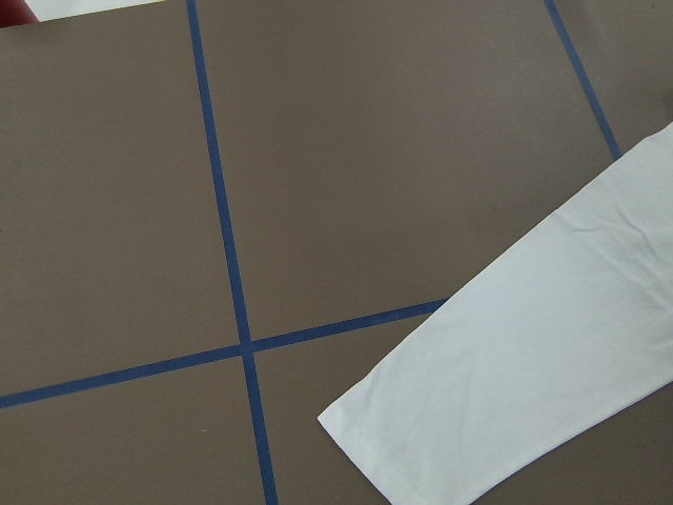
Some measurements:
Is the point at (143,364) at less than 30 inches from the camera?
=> yes
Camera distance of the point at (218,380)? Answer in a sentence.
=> The depth is 16.8 inches.
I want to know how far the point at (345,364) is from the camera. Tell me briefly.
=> Approximately 17.0 inches.
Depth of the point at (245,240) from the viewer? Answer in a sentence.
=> Its depth is about 18.3 inches.
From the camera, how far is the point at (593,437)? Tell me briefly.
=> 16.4 inches.
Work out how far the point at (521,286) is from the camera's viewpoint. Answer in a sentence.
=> The point at (521,286) sits about 17.9 inches away.
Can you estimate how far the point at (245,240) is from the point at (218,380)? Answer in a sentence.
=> I'd say 5.1 inches.
